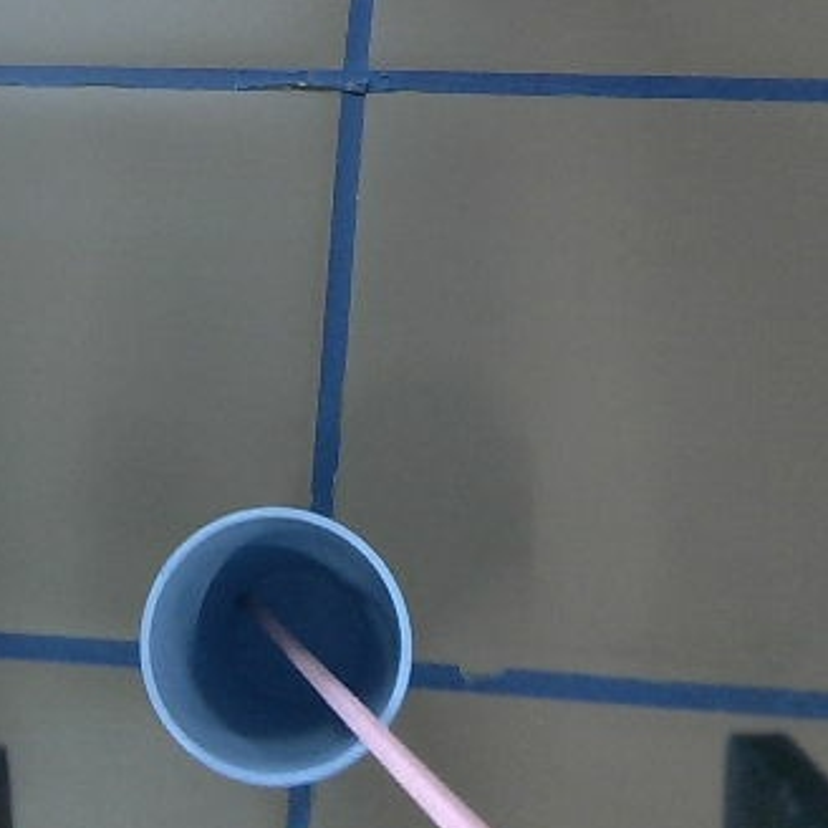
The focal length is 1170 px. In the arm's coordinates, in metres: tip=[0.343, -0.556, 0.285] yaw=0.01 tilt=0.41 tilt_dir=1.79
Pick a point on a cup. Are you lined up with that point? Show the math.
Cup: at (230, 700)
Spot straight below the gripper: (378, 724)
Error right in the picture ≈ -0.053 m
Error up in the picture ≈ 0.006 m
Picture right, in the arm's axes = (cos(yaw), sin(yaw)) = (cos(0.01), sin(0.01)) = (1.000, 0.010)
Picture up, in the arm's axes = (-sin(yaw), cos(yaw)) = (-0.010, 1.000)
Move = error right × picture right + error up × picture up = -0.053 × (1.000, 0.010) + 0.006 × (-0.010, 1.000) = (-0.053, 0.005) m
Goal = tip + move = (0.343, -0.556) + (-0.053, 0.005) = (0.290, -0.551) m
Distance to move = √((-0.053)² + 0.005²) = 0.053 m
Lined up (within 0.02 m)? 0.053 ≥ 0.02, so no
